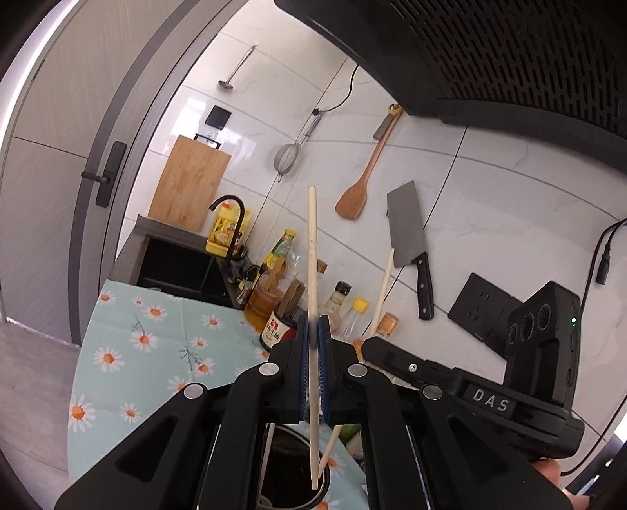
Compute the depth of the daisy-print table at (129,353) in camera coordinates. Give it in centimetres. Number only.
32.2
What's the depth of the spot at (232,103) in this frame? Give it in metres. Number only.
0.806
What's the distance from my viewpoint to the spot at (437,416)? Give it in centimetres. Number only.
5.3
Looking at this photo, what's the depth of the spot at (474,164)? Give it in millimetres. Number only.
382
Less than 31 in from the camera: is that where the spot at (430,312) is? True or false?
True.
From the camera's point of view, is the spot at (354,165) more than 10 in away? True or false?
True.
